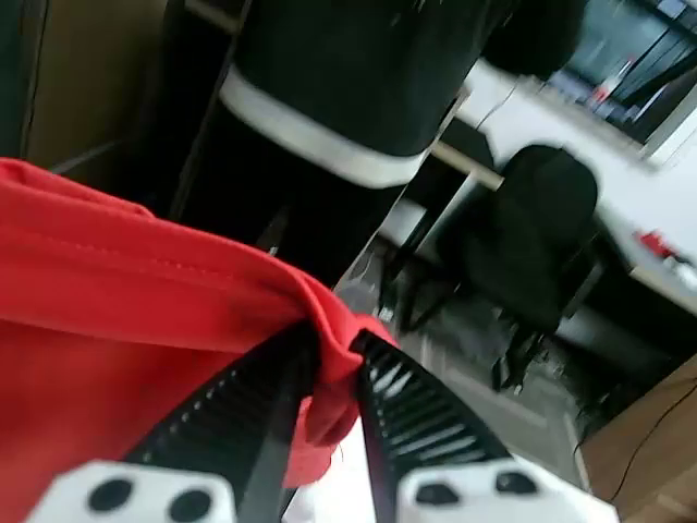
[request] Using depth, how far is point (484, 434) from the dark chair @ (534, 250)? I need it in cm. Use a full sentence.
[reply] A straight line from point (484, 434) to the dark chair @ (534, 250) would be 200 cm long.
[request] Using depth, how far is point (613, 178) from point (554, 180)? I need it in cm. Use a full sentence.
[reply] A straight line from point (613, 178) to point (554, 180) would be 33 cm long.
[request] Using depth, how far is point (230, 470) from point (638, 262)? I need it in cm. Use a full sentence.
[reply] A straight line from point (230, 470) to point (638, 262) would be 193 cm long.
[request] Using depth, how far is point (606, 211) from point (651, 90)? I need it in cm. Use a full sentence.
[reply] A straight line from point (606, 211) to point (651, 90) would be 54 cm long.
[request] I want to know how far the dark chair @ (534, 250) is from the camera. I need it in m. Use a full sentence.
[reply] Looking through the camera, the dark chair @ (534, 250) is about 1.98 m away.
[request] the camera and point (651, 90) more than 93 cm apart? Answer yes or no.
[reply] Yes
